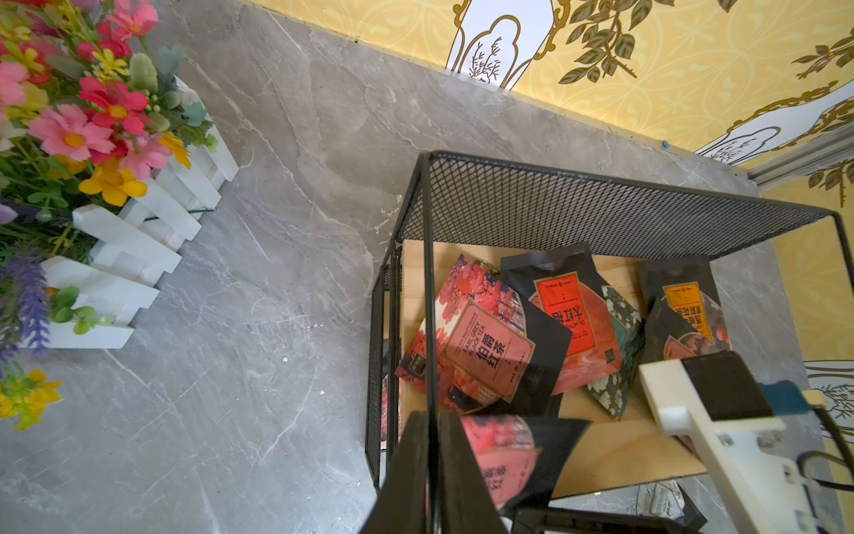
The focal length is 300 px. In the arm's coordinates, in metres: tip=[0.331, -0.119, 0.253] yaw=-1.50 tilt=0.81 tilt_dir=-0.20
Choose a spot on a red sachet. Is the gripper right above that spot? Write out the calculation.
Red sachet: at (504, 452)
Spot straight below the gripper: (429, 428)
Offset right in the picture ~ 0.061 m
Offset up in the picture ~ -0.025 m
Picture right, in the arm's axes = (cos(yaw), sin(yaw)) = (cos(-1.50), sin(-1.50)) = (0.071, -0.997)
Picture up, in the arm's axes = (-sin(yaw), cos(yaw)) = (0.997, 0.071)
Move = offset right * picture right + offset up * picture up = 0.061 * (0.071, -0.997) + (-0.025) * (0.997, 0.071) = (-0.021, -0.063) m
Target = tip + move = (0.331, -0.119) + (-0.021, -0.063) = (0.310, -0.182) m
Length of the move = sqrt((-0.021)**2 + (-0.063)**2) = 0.066 m
Lined up (within 0.02 m)? 0.066 >= 0.02, so no
